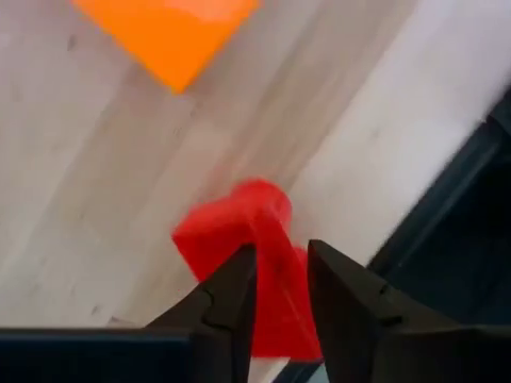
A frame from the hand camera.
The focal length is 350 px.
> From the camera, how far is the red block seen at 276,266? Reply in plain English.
That's 11 centimetres.
